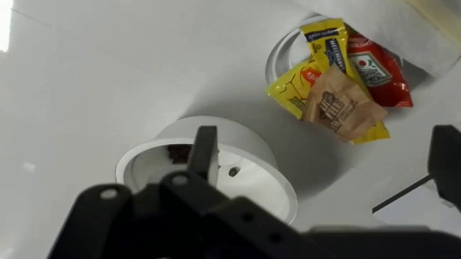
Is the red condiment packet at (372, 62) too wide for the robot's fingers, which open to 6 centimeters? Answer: no
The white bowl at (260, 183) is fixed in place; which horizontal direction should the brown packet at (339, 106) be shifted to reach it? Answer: left
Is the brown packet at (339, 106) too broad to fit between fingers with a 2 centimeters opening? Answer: yes
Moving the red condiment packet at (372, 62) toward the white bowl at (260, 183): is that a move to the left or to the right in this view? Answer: left
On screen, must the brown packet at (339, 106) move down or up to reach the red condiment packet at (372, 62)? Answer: up
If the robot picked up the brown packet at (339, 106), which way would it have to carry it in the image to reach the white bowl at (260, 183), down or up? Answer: down
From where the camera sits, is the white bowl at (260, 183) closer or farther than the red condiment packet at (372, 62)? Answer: farther
